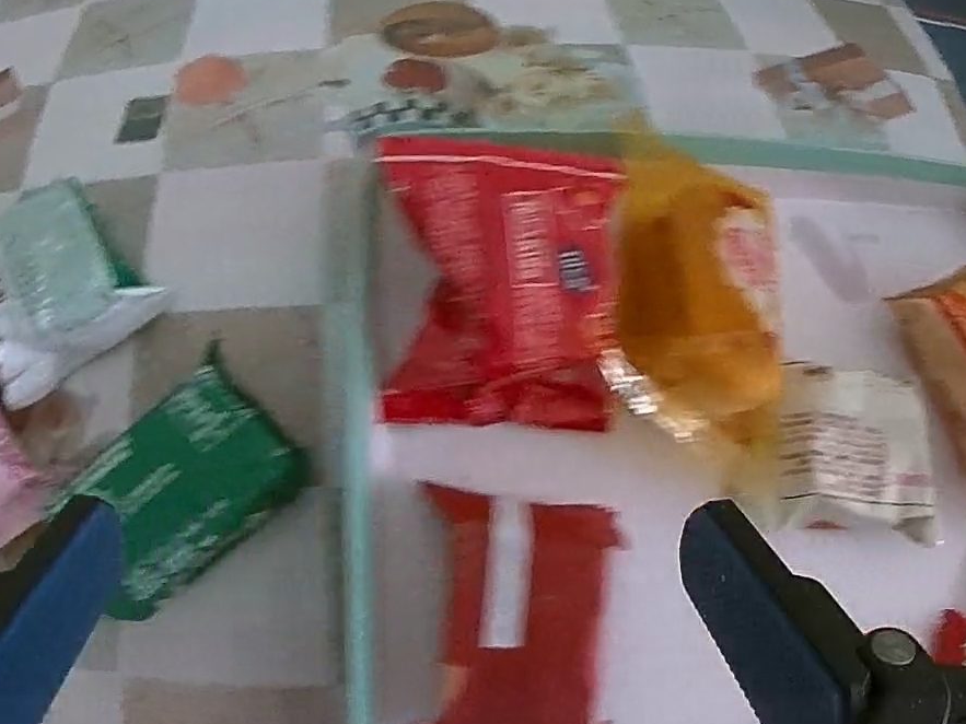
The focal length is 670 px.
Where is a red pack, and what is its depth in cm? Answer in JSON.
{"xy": [514, 226], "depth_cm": 18.7}
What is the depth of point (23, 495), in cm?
17.7
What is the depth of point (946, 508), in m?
0.181
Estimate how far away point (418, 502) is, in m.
0.195
